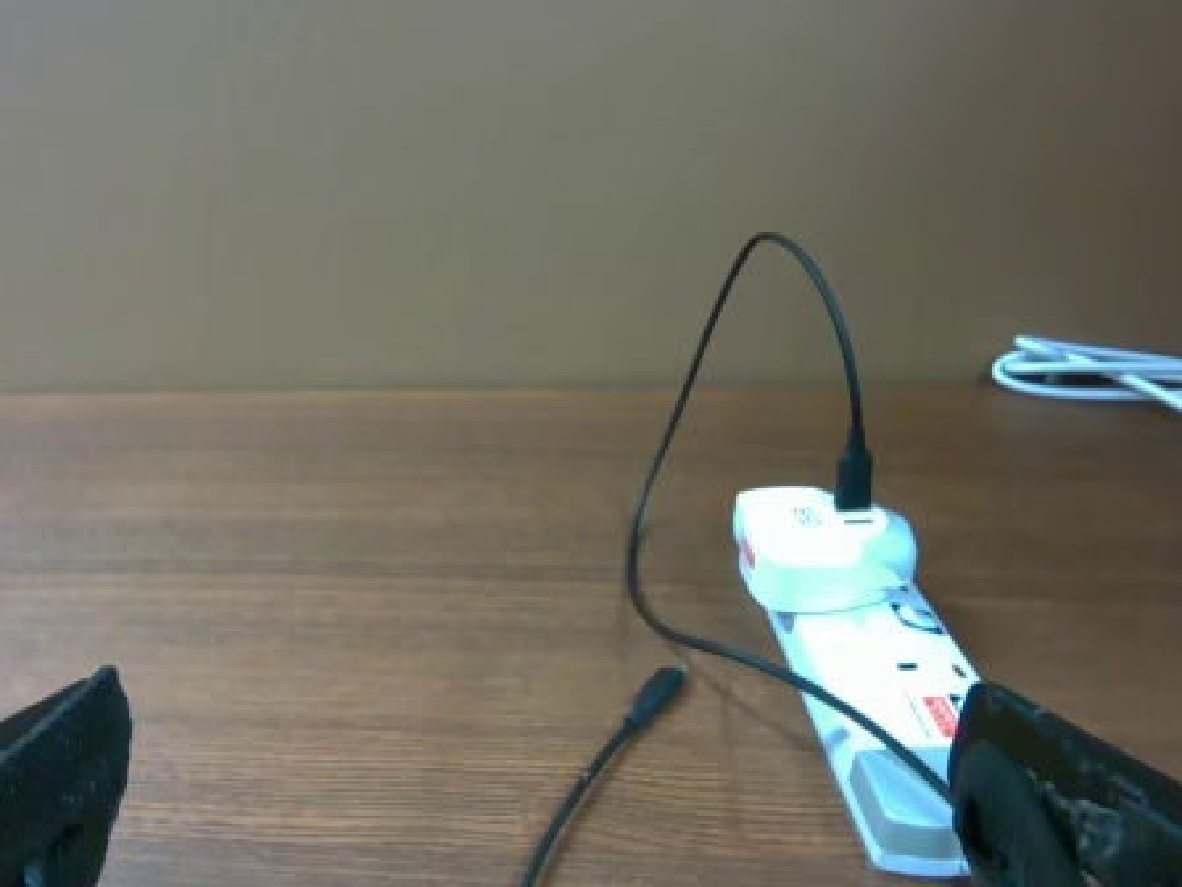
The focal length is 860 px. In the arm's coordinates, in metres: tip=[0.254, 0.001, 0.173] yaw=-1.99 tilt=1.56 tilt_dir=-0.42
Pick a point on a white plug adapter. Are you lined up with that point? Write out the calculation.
White plug adapter: pixel (821, 545)
Where the gripper would land, going straight down: below the image
Gap right in the image ≈ 0.110 m
Gap up in the image ≈ 0.217 m
Image right, in the arm's axes = (cos(yaw), sin(yaw)) = (cos(-1.99), sin(-1.99)) = (-0.407, -0.913)
Image up, in the arm's axes = (-sin(yaw), cos(yaw)) = (0.913, -0.407)
Move = gap right × image right + gap up × image up = 0.110 × (-0.407, -0.913) + 0.217 × (0.913, -0.407) = (0.153, -0.189) m
Goal = tip + move = (0.254, 0.001) + (0.153, -0.189) = (0.407, -0.188) m
Distance to move = √(0.153² + (-0.189)²) = 0.243 m
Lined up (within 0.02 m)? 0.243 ≥ 0.02, so no
